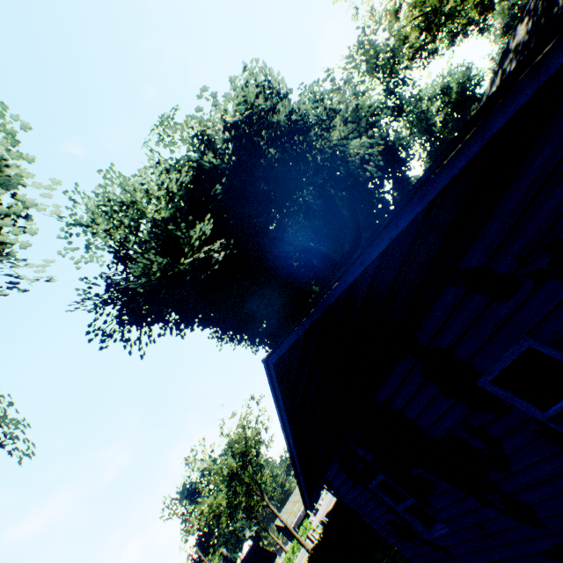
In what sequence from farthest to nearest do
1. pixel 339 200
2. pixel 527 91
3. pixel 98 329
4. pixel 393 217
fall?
1. pixel 339 200
2. pixel 98 329
3. pixel 393 217
4. pixel 527 91

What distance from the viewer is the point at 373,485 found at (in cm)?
691

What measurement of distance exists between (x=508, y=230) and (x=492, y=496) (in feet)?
15.2

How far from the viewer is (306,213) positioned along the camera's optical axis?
24.0m

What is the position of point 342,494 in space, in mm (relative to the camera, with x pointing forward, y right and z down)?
(8336, 1810, 6317)

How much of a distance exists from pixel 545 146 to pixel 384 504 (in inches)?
322

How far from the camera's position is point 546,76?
6.07 feet

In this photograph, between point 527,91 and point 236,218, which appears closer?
point 527,91

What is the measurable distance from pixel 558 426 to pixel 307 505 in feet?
27.5

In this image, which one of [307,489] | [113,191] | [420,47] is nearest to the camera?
[307,489]

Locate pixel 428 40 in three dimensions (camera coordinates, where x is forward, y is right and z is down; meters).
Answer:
(27.03, 14.15, -23.19)

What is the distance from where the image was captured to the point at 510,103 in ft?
6.59

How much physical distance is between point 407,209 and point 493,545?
672 cm

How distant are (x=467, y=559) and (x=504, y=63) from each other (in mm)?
17101

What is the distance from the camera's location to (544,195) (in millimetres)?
2518

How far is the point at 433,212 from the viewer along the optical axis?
3.15 metres

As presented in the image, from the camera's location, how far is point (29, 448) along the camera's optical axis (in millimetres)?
11469

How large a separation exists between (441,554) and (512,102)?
9.10 metres

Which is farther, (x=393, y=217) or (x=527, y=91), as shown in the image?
(x=393, y=217)

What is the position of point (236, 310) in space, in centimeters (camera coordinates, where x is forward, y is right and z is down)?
(2052, -330, 215)

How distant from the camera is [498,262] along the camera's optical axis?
2.99 m

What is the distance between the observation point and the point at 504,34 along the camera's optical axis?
2953 inches

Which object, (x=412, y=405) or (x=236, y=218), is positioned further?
(x=236, y=218)
